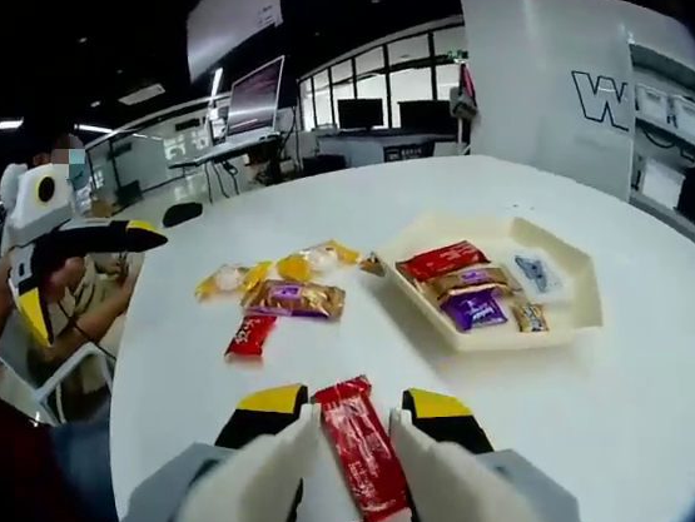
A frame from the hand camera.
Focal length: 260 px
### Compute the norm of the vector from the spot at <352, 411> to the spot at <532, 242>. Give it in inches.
~10.1 inches

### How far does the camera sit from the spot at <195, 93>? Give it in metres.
~3.995 metres

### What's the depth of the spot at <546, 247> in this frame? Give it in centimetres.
~22.5 centimetres

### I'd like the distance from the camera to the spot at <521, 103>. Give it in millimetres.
~1716 millimetres

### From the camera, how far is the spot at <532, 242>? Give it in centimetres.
~24.1 centimetres

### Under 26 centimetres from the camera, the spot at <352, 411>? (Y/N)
Y

